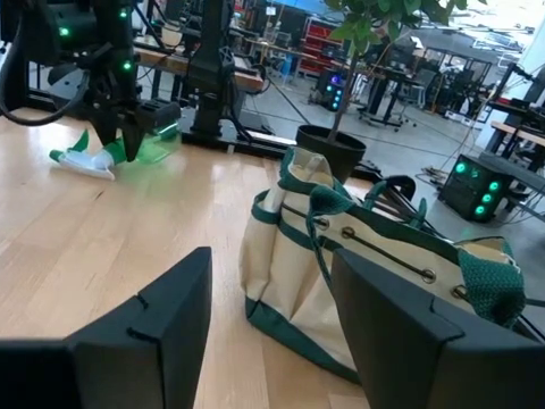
1. Which side of the fingers is the bag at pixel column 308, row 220 on, and how far over? Answer in cm. Just the number. Positive means right.
3.6
2. What's the approach-axis offset to the bag from the fingertips? Answer in cm. Just the number.
14.4
